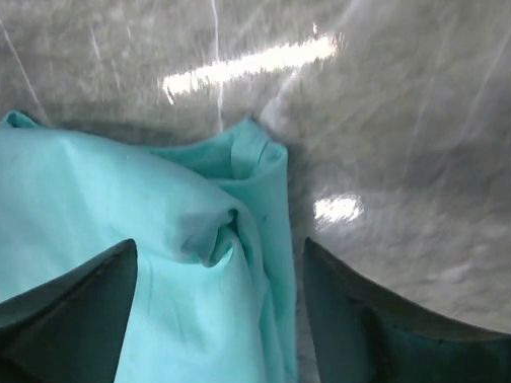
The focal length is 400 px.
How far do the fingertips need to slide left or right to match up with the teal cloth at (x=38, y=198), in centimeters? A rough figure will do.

Approximately 11 centimeters left.

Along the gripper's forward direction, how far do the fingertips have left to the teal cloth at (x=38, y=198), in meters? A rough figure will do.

0.07 meters from the fingertips.

